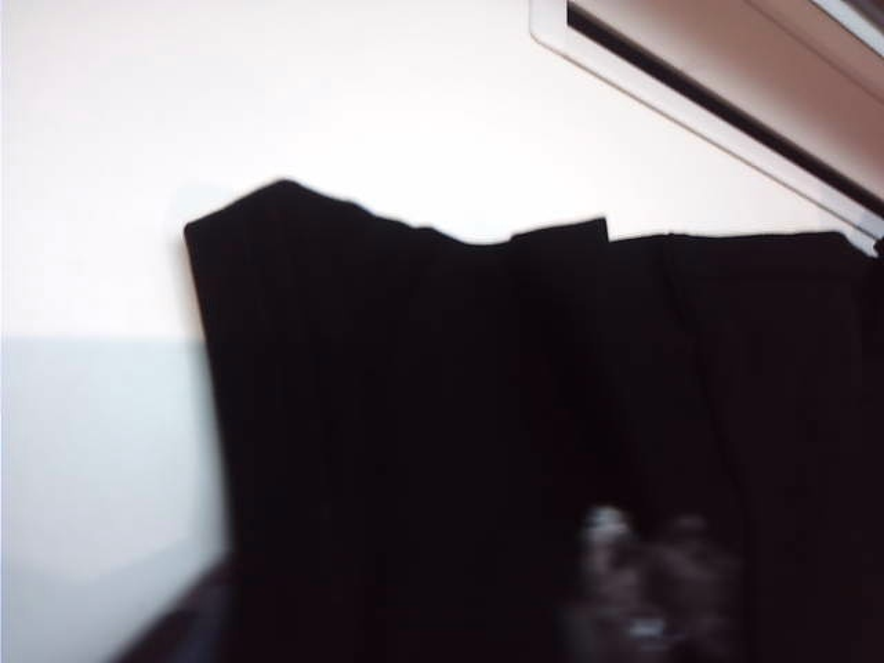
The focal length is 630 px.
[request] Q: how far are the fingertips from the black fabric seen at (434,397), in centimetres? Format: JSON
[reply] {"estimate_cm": 5.9}
